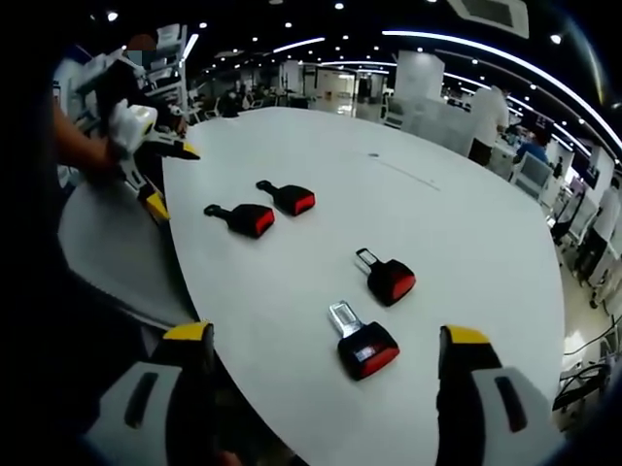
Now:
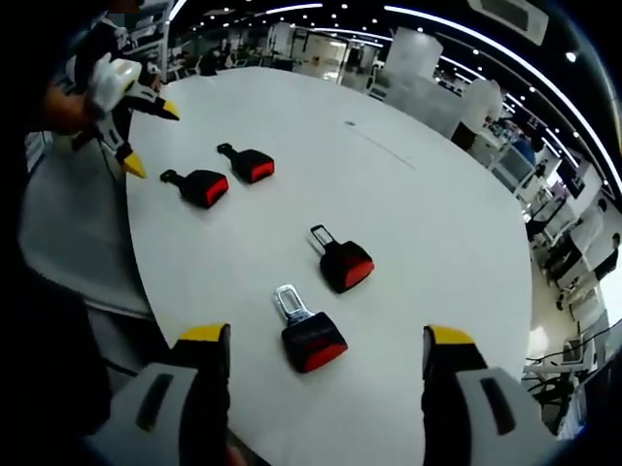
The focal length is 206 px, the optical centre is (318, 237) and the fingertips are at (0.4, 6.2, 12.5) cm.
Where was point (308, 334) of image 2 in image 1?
[362, 343]
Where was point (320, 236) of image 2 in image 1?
[365, 258]
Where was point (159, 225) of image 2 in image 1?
[210, 255]
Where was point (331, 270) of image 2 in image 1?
[378, 286]
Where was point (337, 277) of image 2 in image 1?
[384, 292]
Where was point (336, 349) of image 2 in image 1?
[389, 354]
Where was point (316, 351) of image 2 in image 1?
[370, 358]
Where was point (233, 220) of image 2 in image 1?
[282, 249]
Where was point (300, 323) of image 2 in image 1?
[354, 333]
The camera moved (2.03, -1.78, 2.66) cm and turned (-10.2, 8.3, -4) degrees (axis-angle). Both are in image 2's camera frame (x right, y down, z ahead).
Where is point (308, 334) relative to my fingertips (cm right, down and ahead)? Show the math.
Match in image 1: (362, 343)
Lens distortion: too large to triangulate
Estimated depth ≈ 16.9 cm
Right of the camera ≈ -0.9 cm
Down from the camera ≈ 8.7 cm
From the fingertips = (right, down, depth) - fingertips = (-0.9, 8.7, 16.9) - (0.4, 6.2, 12.5) = (-1.3, 2.5, 4.4) cm
Would closing now pinch that exact spot? no
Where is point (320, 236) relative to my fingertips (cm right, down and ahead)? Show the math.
Match in image 1: (365, 258)
Lens distortion: small
Corrected for the turn = (365, 258) rotated by (10.2, -8.3, 4) degrees = (334, 223)
Shift in x = 334 - 320 = 14 px
Pixels from centre = 334 - 318 = 16 px
Depth = (focal length × move right - pixels from centre × move ahead) / shift = (206 × 2.03 - 16 × 2.66) / 14 = (418.18 - 42.56) / 14 = 375.62 / 14 = 26.8 cm
Right of the camera = (x - centre x) × depth / focal length = (320 - 318) × 26.8 / 206 = 0.3 cm
Down from the camera = (y - centre y) × depth / focal length = (236 - 237) × 26.8 / 206 = -0.1 cm
From the fingertips = (right, down, depth) - fingertips = (0.3, -0.1, 26.8) - (0.4, 6.2, 12.5) = (-0.1, -6.3, 14.3) cm
Would closing now pinch that exact spot? no
